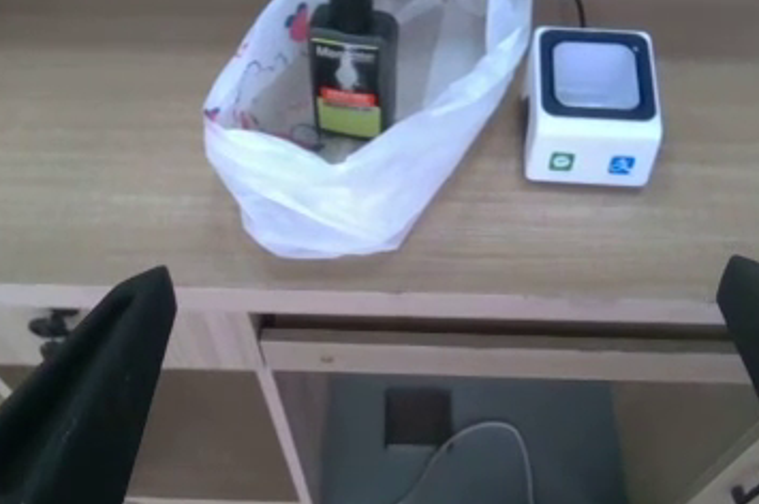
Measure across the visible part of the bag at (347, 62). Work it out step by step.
Real span ≈ 16.9 cm
Opposite edges: (267, 6), (468, 148)
Span in the image = √((468 - 267)² + (148 - 6)²) = 246 px
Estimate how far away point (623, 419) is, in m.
1.13
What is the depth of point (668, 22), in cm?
64.2
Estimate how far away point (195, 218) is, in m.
0.52
